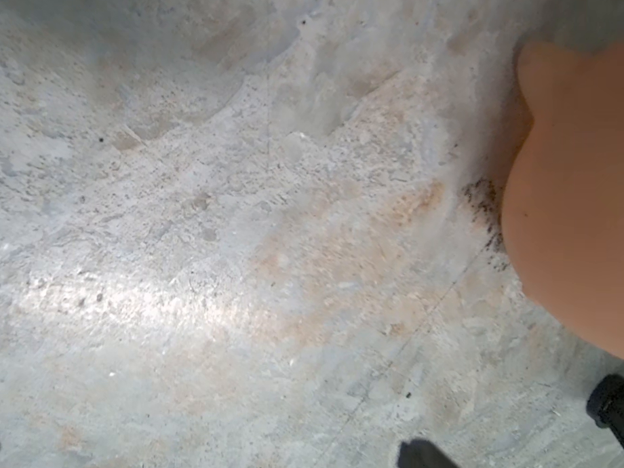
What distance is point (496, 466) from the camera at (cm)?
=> approx. 33.0 cm
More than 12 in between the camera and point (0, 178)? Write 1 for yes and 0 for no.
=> 0
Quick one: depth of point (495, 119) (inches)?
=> approx. 8.5 in
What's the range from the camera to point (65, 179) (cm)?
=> approx. 13.1 cm
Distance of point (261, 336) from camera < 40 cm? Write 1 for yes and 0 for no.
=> 1
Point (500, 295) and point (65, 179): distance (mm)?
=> approx. 218 mm
